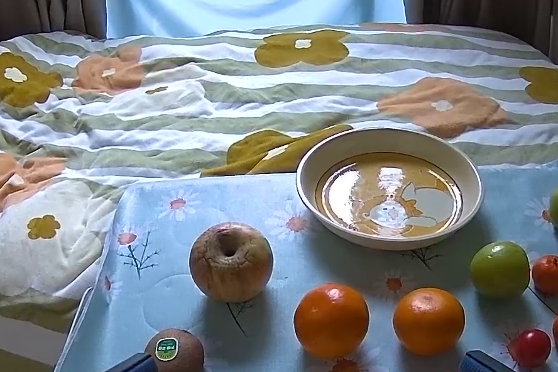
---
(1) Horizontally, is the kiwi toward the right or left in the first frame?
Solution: Left
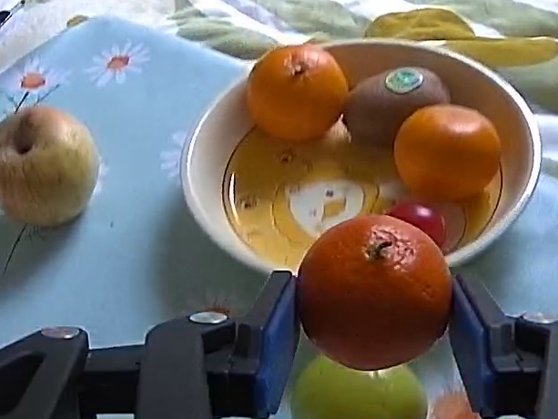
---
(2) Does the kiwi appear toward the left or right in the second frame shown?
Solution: Right
